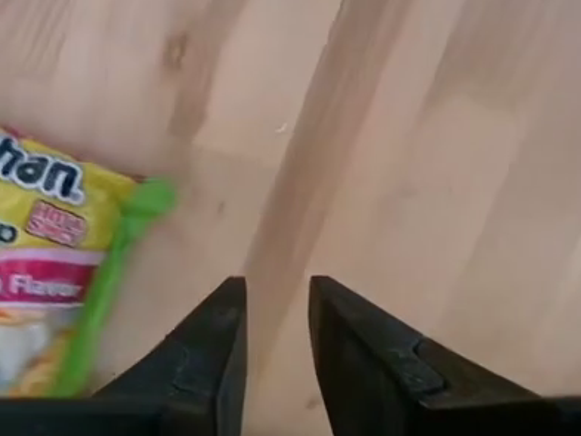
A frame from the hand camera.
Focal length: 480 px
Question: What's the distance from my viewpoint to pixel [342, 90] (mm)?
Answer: Somewhere near 194 millimeters.

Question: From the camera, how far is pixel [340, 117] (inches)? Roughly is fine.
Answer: About 8 inches from the camera.

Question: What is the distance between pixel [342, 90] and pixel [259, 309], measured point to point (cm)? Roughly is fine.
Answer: The distance is about 10 centimeters.

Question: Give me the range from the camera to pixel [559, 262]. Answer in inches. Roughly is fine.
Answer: 9 inches from the camera.

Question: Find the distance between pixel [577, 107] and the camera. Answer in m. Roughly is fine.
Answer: 0.22 meters.

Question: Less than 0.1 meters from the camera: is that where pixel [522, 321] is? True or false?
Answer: false

